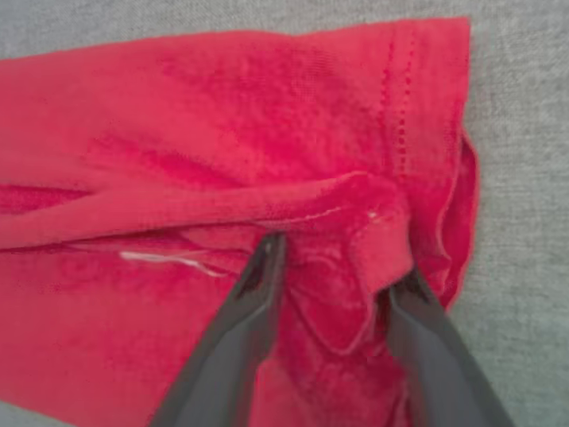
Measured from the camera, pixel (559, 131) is 8.3 cm away.
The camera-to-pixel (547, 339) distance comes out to 8.3 cm.
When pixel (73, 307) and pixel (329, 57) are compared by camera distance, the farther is pixel (73, 307).
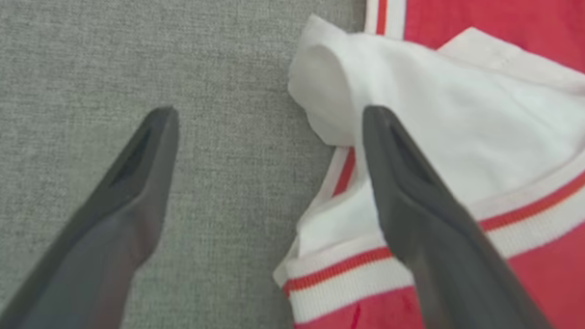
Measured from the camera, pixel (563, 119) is 14.5 cm away.
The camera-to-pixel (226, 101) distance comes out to 16.1 cm.
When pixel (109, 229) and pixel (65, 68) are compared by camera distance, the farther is pixel (65, 68).
